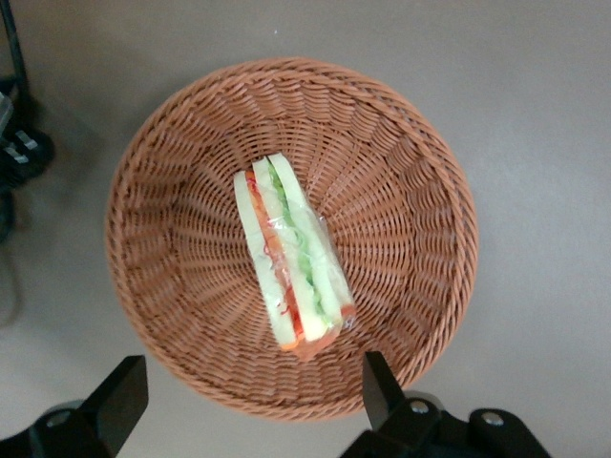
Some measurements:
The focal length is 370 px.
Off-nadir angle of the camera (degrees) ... 13°
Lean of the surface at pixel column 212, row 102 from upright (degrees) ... 25°
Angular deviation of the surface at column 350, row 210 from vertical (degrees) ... 85°
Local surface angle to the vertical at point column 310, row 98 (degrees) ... 30°
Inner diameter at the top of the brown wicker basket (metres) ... 0.271 metres
